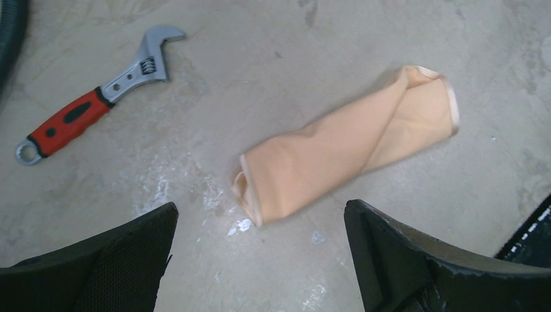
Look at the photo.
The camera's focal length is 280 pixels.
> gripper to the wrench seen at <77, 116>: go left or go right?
Left.
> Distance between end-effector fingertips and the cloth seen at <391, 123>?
22.9 centimeters.
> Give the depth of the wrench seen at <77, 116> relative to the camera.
33.5 centimeters.
